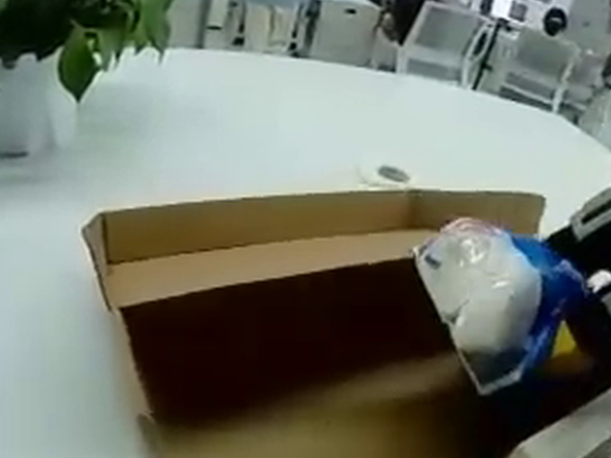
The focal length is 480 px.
Of the surface at (39, 322) and the small carton at (578, 447), the more remote from the camera is the surface at (39, 322).
The open cardboard shoe box at (275, 230) sits 407 millimetres from the camera.
Comparing how far the surface at (591, 149) and the surface at (322, 7) are from the camera, the nearer is the surface at (591, 149).
In this image, the depth of the surface at (284, 187) is roughly 516 millimetres.
From the lens, the surface at (506, 355) is about 195 millimetres away.
